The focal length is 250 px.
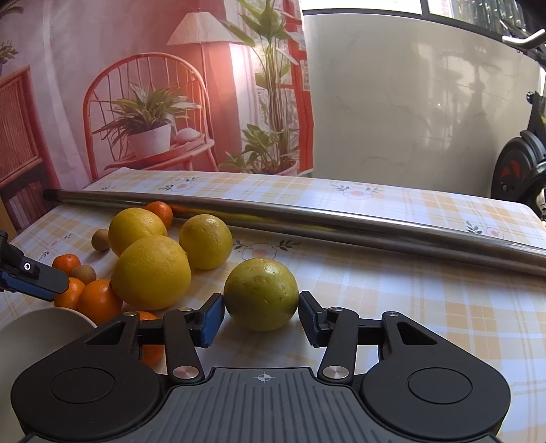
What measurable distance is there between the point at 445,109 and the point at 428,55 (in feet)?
0.893

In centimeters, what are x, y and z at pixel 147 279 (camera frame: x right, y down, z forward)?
(-7.6, 2.7, 15.8)

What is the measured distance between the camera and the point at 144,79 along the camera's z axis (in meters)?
0.587

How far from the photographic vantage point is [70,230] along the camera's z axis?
1.056 ft

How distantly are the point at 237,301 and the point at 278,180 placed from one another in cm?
27.6

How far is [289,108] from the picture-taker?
0.940 metres

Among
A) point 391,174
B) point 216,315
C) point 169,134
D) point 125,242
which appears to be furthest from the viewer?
point 391,174

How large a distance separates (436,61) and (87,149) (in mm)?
1433

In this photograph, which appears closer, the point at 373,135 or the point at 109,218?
the point at 109,218

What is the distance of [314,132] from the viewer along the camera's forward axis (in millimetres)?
1155

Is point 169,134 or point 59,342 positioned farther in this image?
point 169,134

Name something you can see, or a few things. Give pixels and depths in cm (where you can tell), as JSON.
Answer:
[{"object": "pale marbled wall panel", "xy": [409, 102], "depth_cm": 91.7}, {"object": "greenish lemon", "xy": [260, 292], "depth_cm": 12.4}, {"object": "white bowl", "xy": [30, 335]}, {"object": "table", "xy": [392, 272], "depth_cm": 18.6}, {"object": "steel tube", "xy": [307, 212], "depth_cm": 22.4}, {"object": "printed backdrop", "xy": [153, 85], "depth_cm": 61.3}]

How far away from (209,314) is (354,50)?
1272 millimetres

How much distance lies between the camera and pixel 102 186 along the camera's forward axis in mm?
478

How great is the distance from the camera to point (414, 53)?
2.523ft

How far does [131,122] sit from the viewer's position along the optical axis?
24.71 inches

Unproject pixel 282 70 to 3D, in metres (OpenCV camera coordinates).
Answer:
(0.087, -0.664, 0.847)

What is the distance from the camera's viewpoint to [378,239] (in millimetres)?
200
